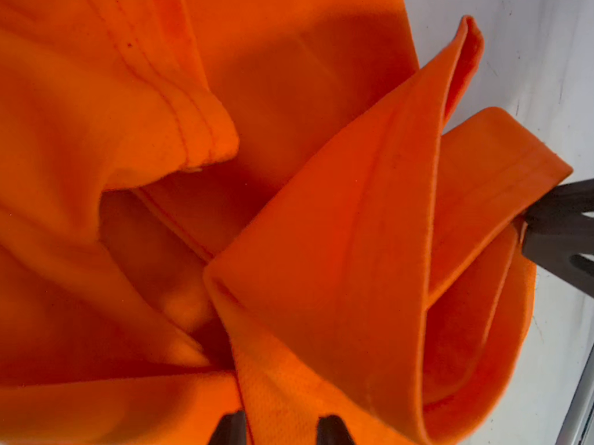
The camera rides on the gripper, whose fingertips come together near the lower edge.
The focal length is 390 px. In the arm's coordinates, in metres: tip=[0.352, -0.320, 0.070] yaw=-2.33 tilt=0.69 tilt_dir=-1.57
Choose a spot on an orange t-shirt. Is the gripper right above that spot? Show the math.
Orange t-shirt: at (162, 156)
Where the gripper would land: (238, 388)
Offset right in the image ≈ -0.026 m
Offset up in the image ≈ 0.064 m
Image right, in the arm's axes = (cos(yaw), sin(yaw)) = (cos(-2.33), sin(-2.33)) = (-0.688, -0.725)
Image up, in the arm's axes = (-sin(yaw), cos(yaw)) = (0.725, -0.688)
Move = offset right × image right + offset up × image up = -0.026 × (-0.688, -0.725) + 0.064 × (0.725, -0.688) = (0.064, -0.025) m
New position = tip + move = (0.352, -0.320) + (0.064, -0.025) = (0.416, -0.345) m
Distance to move = √(0.064² + (-0.025)²) = 0.069 m
Lined up (within 0.02 m)? 0.069 ≥ 0.02, so no
